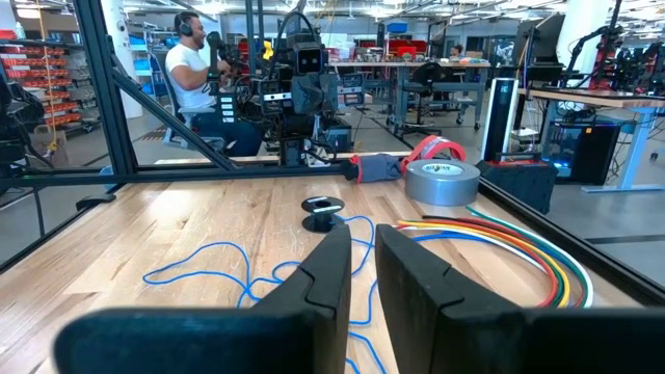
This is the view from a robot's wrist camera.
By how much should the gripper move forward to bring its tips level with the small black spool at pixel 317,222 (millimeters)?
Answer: 359
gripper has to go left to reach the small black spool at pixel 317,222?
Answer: yep
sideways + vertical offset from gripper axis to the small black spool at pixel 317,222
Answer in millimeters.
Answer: left 32; down 176
